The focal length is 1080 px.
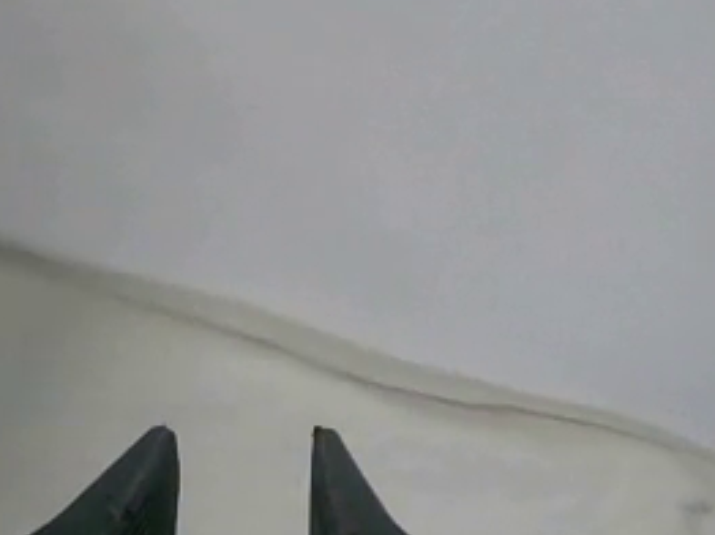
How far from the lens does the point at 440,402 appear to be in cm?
30.9

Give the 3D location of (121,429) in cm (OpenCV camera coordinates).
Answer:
(-5.4, 3.7, 24.0)

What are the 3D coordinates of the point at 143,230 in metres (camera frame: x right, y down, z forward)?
(-0.047, -0.008, 0.231)

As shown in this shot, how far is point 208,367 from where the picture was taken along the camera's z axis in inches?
9.92

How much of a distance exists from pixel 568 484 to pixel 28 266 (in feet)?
0.70

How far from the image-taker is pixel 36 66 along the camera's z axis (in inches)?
8.14

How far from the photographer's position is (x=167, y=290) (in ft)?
0.79

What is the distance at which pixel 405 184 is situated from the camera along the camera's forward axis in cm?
27.8

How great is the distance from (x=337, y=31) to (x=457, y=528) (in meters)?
0.16

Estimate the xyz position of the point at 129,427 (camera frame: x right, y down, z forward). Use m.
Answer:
(-0.052, 0.037, 0.241)

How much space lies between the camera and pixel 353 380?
284mm

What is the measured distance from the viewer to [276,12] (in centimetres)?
24.0

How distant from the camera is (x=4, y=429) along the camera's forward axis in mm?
221

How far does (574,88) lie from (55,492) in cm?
18.2

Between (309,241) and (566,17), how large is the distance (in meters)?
0.10

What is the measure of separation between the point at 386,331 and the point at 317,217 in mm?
42

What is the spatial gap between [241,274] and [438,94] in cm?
7.1

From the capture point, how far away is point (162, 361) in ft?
0.80
